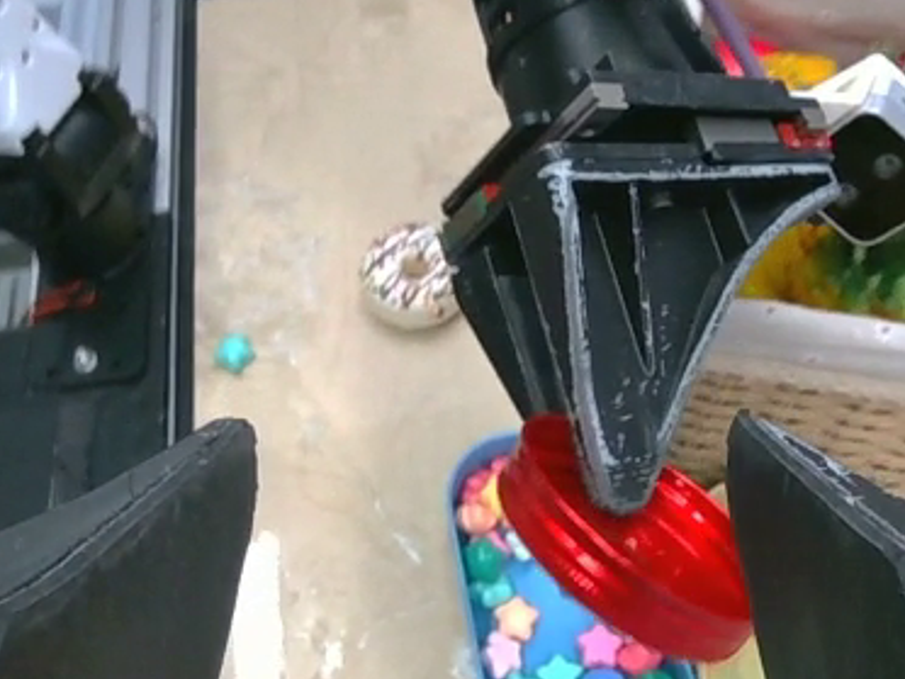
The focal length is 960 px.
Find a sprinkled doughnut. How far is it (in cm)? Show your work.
Position in the image: (409, 285)
Edges: (394, 230), (418, 327)
Span in pixels = sqrt((418 - 394)^2 + (327 - 230)^2) = 100 px
True span ≈ 6.5 cm
Depth = focal length * true span / span in pixels = 960 * 6.5 / 100 = 62.4 cm
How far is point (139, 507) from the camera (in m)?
0.104
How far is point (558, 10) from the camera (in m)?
0.263
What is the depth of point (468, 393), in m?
0.582
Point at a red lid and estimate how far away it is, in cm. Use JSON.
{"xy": [658, 570], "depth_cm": 18.9}
